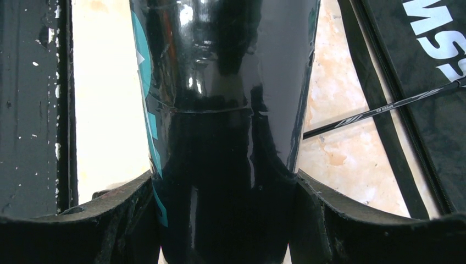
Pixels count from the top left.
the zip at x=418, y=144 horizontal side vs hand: right
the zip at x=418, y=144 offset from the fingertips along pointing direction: 8 cm
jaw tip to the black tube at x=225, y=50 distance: 10 cm
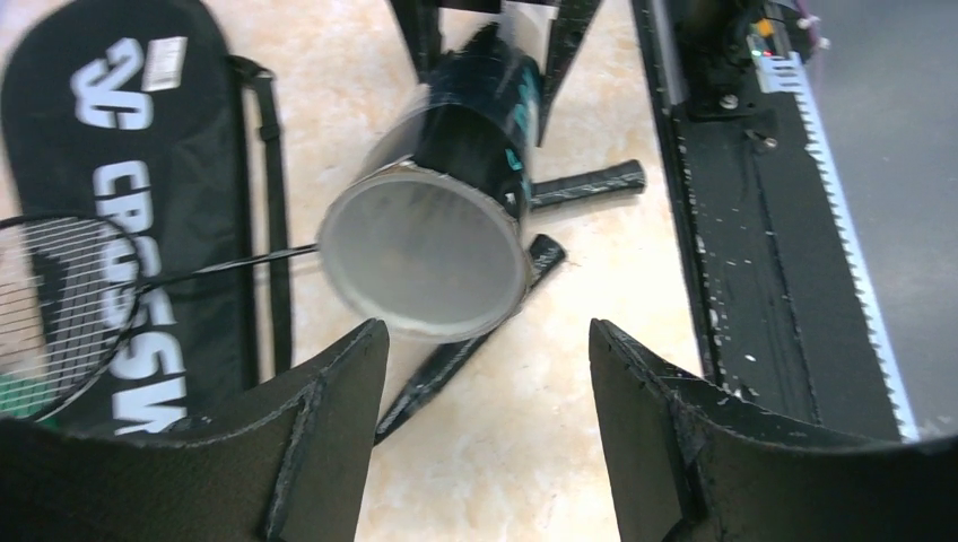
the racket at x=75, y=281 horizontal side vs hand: left
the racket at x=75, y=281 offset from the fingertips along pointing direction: 17 cm
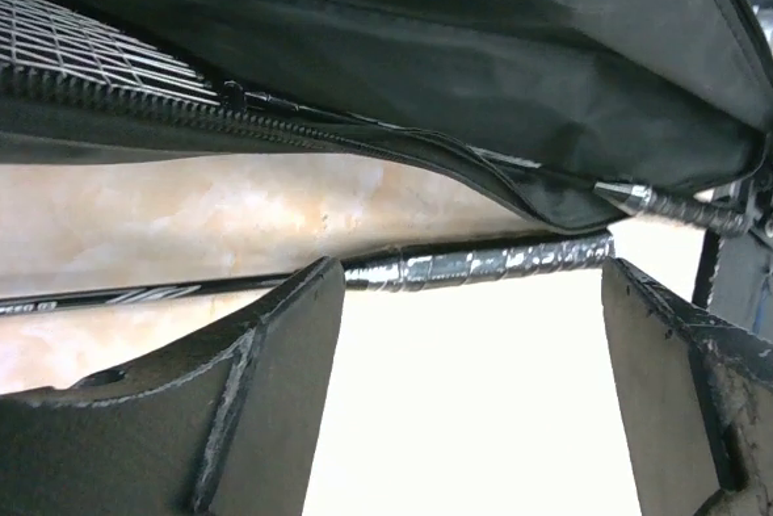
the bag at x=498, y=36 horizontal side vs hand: right
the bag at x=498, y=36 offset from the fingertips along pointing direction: 11 cm
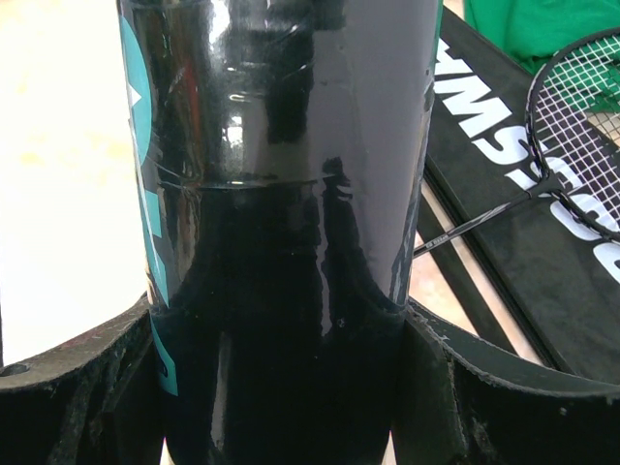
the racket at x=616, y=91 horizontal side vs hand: right
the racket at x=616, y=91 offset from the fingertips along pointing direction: 26 cm
